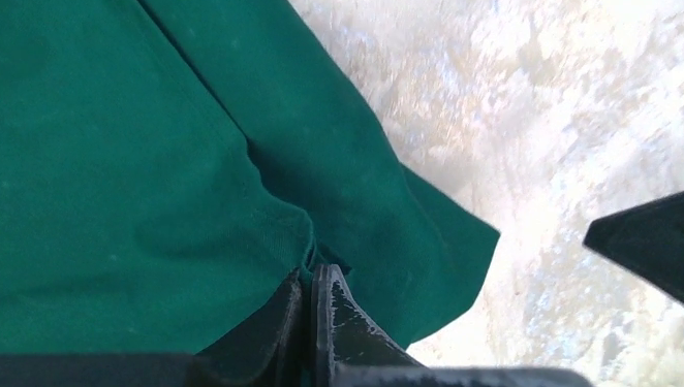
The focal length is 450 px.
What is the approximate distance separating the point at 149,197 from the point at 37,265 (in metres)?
0.047

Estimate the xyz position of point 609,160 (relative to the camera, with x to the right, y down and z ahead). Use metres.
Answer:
(0.174, -0.022, 0.288)

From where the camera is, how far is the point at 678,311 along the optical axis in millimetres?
303

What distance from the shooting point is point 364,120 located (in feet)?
0.573

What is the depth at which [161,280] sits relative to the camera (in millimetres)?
171

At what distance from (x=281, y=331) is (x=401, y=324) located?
0.295 ft

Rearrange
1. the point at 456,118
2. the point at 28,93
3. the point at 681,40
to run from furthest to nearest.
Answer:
the point at 681,40 > the point at 456,118 > the point at 28,93

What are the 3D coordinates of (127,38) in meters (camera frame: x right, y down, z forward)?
(-0.078, -0.057, 0.161)

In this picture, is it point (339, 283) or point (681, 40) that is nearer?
point (339, 283)

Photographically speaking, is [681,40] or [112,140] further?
[681,40]

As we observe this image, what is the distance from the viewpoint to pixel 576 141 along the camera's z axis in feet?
0.924

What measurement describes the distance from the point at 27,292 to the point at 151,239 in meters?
0.048

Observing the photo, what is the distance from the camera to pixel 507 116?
269mm

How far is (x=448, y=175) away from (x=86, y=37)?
18.9 cm

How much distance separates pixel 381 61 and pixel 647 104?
0.191m

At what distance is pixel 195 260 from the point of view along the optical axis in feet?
0.565

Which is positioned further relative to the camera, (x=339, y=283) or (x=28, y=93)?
(x=28, y=93)

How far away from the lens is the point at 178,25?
0.159 meters

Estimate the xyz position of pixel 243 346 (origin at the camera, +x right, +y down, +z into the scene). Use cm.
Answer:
(-1.8, 2.8, 8.0)

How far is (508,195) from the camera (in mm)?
268

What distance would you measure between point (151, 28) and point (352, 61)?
0.113 m

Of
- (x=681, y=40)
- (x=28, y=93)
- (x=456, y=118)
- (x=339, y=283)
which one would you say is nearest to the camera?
(x=339, y=283)

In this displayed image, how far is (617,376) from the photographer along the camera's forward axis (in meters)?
0.289
